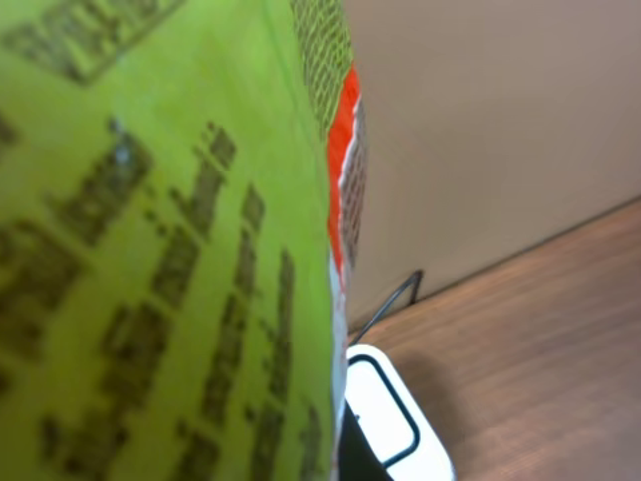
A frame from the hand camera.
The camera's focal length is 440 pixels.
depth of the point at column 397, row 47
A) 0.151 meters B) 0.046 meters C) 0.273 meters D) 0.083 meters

C)

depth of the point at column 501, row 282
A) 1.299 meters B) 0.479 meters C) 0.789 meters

B)

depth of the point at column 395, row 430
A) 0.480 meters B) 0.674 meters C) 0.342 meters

C)

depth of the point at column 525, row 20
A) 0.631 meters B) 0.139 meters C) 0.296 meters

C)

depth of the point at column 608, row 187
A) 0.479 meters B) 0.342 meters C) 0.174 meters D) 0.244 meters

A)

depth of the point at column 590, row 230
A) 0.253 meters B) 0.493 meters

B)

